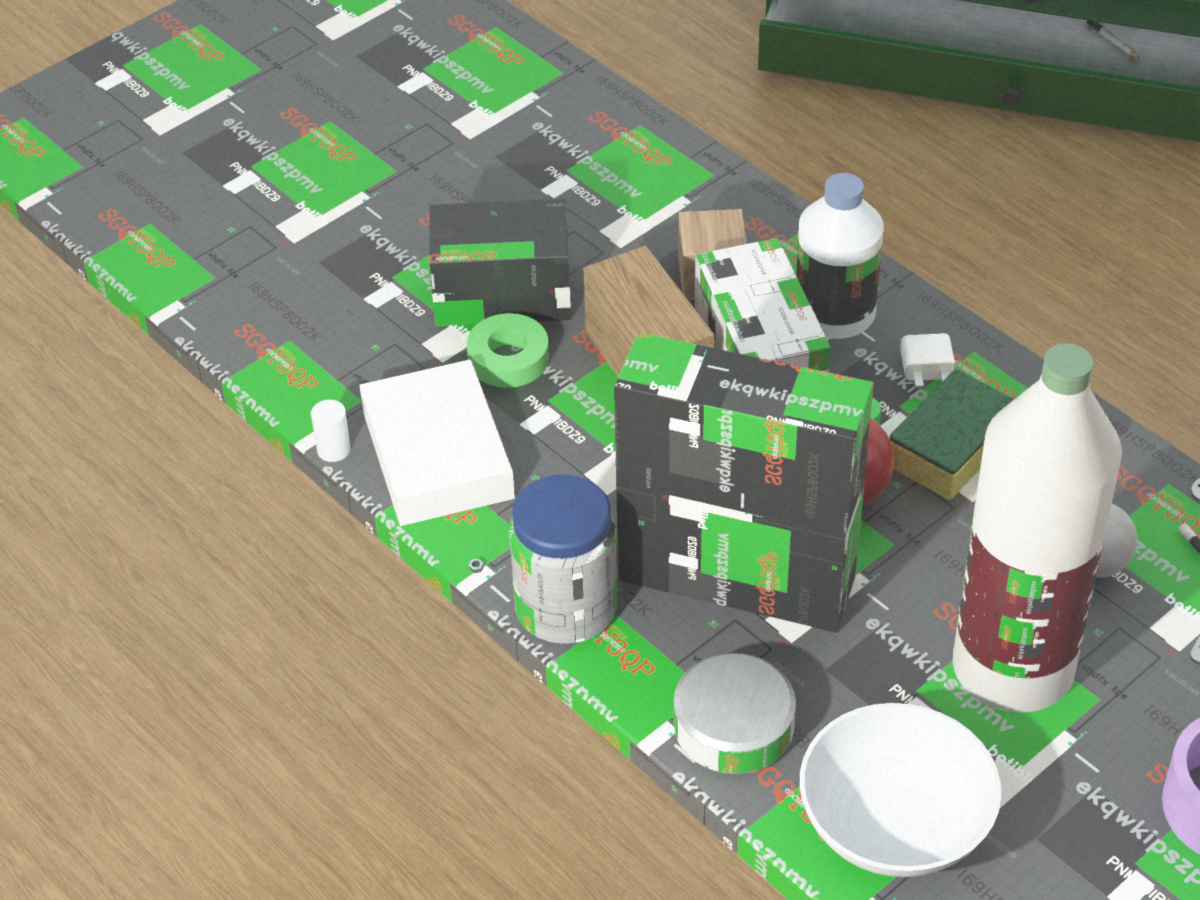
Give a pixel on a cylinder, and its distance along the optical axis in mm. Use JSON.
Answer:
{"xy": [330, 430], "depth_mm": 1819}

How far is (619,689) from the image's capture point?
1.691 m

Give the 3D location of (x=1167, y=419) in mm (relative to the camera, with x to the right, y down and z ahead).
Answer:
(709, -38, 2943)

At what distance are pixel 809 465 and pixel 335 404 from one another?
41.9 centimetres

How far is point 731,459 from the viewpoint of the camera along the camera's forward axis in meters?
1.619

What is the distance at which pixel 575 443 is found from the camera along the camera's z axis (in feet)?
6.081

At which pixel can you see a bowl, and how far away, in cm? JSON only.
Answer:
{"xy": [900, 789], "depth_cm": 162.3}

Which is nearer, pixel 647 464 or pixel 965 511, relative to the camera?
pixel 647 464

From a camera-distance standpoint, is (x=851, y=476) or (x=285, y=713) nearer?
(x=851, y=476)

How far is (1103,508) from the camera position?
152.8cm

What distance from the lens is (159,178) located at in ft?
6.817

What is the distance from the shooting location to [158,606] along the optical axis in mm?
2773

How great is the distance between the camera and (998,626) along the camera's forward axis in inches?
63.37

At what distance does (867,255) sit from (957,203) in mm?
1396

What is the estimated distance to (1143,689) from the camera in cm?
168.2

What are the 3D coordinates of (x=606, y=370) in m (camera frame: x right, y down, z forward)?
(0.005, -0.064, 1.907)

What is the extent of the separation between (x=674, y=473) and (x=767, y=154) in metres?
1.715

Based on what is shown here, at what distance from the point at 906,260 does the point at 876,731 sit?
1.599m

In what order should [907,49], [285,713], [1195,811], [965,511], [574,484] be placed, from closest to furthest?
[1195,811] < [574,484] < [965,511] < [285,713] < [907,49]
